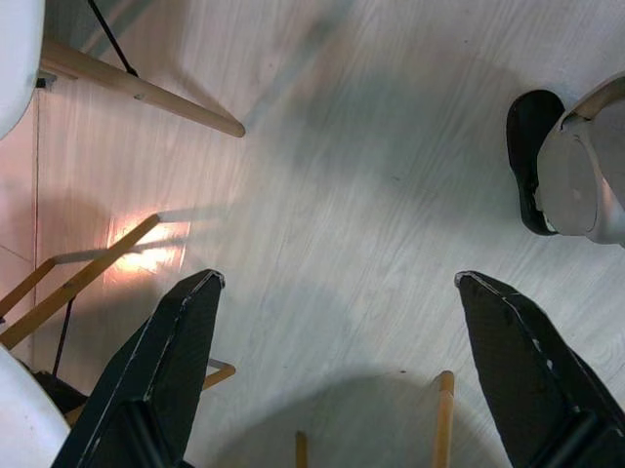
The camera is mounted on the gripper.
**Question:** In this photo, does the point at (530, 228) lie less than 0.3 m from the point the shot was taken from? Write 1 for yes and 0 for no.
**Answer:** 0

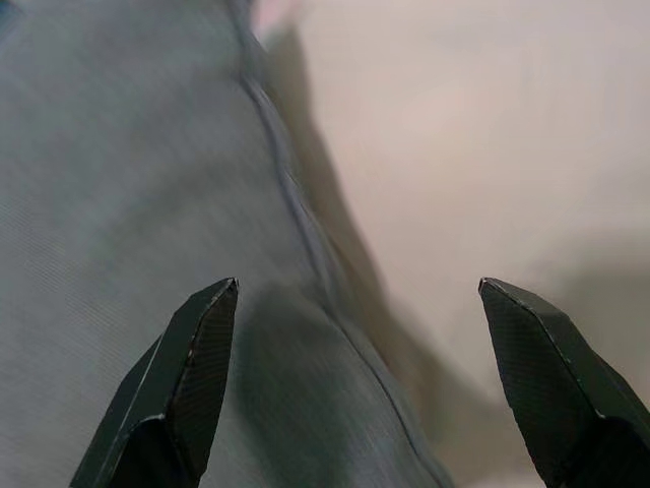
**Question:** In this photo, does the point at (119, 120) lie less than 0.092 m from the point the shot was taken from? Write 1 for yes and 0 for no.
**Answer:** 0

